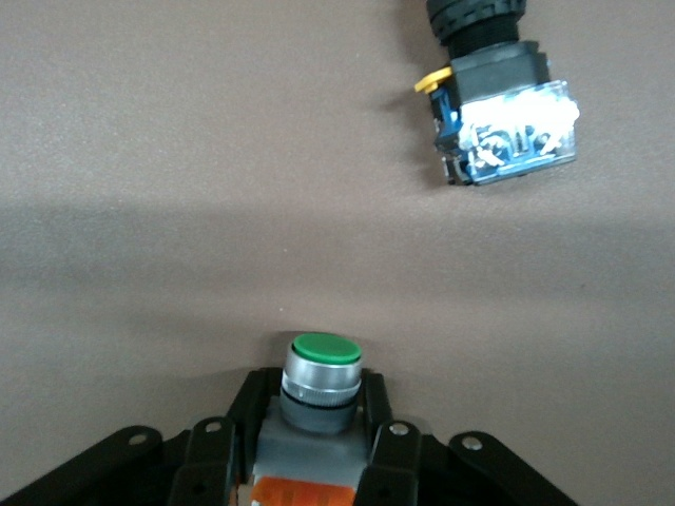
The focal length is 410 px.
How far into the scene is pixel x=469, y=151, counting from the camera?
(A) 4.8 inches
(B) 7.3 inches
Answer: A
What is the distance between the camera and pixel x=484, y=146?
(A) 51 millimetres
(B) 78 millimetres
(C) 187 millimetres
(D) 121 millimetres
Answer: D
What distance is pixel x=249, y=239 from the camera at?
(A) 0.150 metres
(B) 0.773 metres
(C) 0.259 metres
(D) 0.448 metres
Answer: A
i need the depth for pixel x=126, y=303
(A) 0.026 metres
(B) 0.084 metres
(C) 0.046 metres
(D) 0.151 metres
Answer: D
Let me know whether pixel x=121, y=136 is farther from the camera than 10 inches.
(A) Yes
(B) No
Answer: B
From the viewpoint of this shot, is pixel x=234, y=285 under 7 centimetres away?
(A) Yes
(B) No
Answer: B
